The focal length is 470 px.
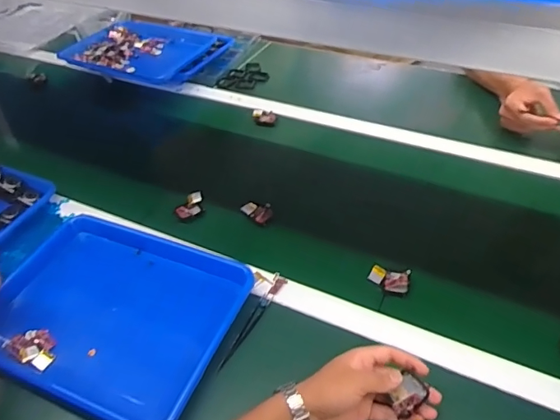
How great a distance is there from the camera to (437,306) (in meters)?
0.627

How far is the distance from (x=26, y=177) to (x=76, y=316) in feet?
1.108

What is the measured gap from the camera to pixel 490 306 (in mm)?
613

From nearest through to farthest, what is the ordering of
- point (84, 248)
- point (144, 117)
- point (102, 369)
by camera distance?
point (102, 369) → point (84, 248) → point (144, 117)

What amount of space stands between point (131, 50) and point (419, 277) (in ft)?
2.808

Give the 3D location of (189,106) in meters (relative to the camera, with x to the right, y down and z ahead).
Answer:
(-0.241, -0.276, 1.235)

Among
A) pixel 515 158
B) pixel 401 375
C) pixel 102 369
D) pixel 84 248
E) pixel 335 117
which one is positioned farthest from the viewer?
pixel 335 117

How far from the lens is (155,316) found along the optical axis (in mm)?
625

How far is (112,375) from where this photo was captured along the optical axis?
1.878 ft

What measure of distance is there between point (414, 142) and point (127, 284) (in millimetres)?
665

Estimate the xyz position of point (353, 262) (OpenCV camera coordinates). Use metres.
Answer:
(0.105, 0.076, 0.677)

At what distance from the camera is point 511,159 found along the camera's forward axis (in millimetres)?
922

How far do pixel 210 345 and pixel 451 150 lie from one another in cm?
66.7

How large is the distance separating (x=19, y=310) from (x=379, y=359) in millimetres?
477

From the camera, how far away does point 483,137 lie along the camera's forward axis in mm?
982

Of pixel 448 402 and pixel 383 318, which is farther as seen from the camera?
pixel 383 318

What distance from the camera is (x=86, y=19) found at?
1.280m

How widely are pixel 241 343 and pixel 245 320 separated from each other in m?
0.031

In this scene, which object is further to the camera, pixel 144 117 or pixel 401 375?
pixel 144 117

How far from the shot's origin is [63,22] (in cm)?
128.9

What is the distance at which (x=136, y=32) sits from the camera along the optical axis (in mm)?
1165

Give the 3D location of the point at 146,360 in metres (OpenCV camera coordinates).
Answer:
(-0.164, 0.186, 0.582)

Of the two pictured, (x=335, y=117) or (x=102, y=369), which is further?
(x=335, y=117)
